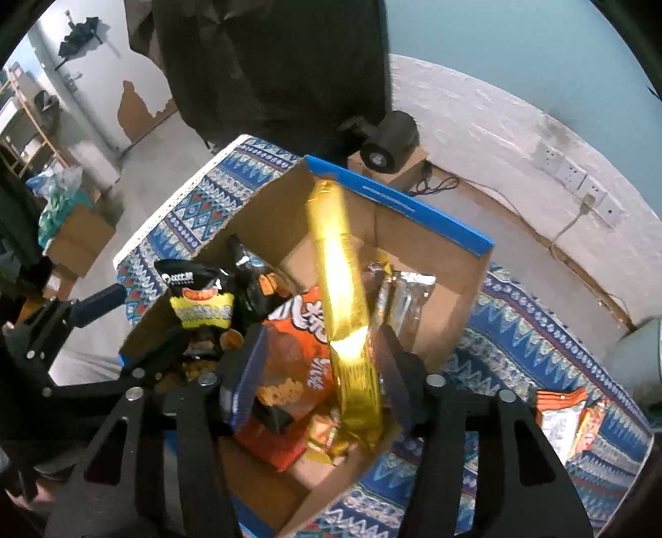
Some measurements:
- For grasp planning: is the width of the long gold snack pack less than 70mm? Answer yes or no.
- yes
- What 3D move in camera directions (left/right, up/down, forward/back) takes the long gold snack pack at x=344, y=290 to the position of the orange bag at x=302, y=356? No need to be exact.
- left: 30mm, down: 52mm, forward: 9mm
